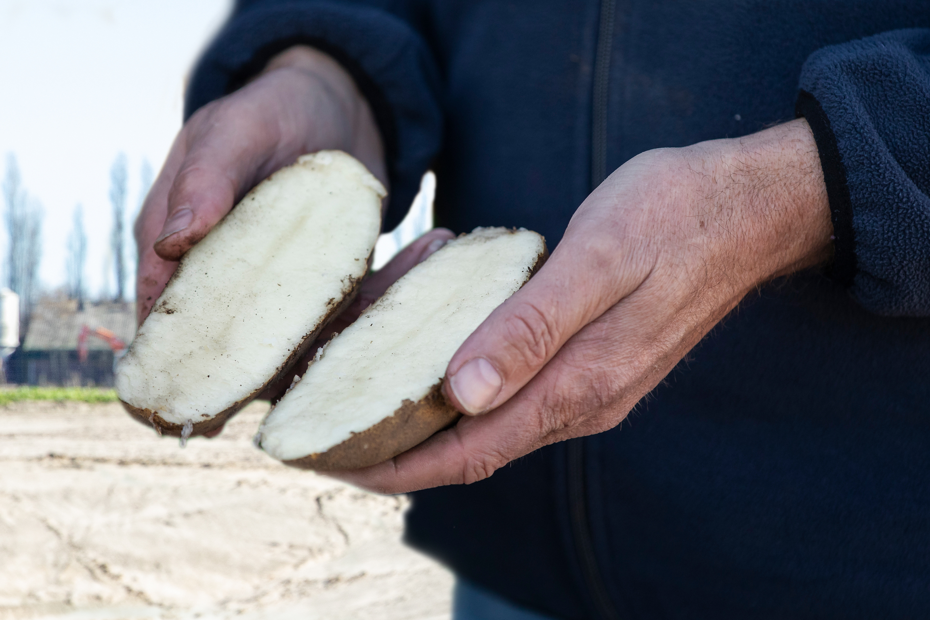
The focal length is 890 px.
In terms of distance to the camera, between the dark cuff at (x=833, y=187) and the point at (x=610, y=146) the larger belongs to the point at (x=610, y=146).
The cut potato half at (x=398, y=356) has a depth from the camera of 0.37 metres.
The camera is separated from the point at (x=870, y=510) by 0.39 metres.
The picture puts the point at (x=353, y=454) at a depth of 0.33 metres.
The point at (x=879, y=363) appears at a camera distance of 0.38 metres.
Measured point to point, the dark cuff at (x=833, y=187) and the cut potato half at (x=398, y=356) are 0.18 metres apart.
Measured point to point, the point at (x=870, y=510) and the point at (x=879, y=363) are 0.06 metres apart.
